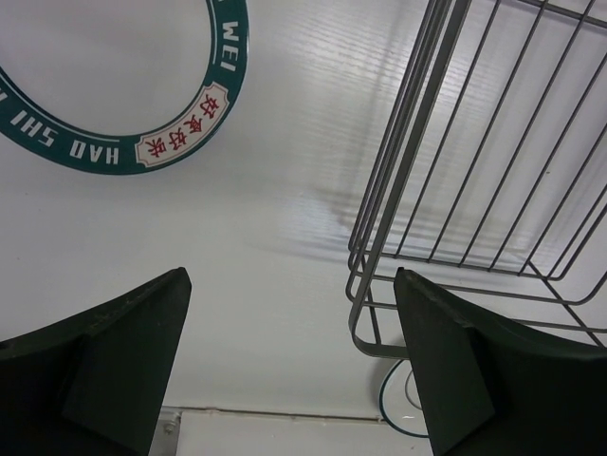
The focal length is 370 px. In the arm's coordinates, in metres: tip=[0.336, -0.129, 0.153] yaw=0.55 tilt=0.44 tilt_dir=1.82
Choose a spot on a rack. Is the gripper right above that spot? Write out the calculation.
Rack: pixel (484, 197)
Spot straight below the gripper: (269, 169)
Gap right in the picture: about 0.177 m
Gap up in the picture: about -0.031 m
Picture right, in the arm's axes = (cos(yaw), sin(yaw)) = (cos(0.55), sin(0.55)) = (0.853, 0.523)
Picture up, in the arm's axes = (-sin(yaw), cos(yaw)) = (-0.523, 0.853)
Move = gap right * picture right + gap up * picture up = 0.177 * (0.853, 0.523) + (-0.031) * (-0.523, 0.853) = (0.167, 0.066) m
New position = tip + move = (0.336, -0.129) + (0.167, 0.066) = (0.503, -0.063) m
Length of the move = sqrt(0.167^2 + 0.066^2) = 0.180 m
Lined up (within 0.02 m)? 0.180 >= 0.02, so no
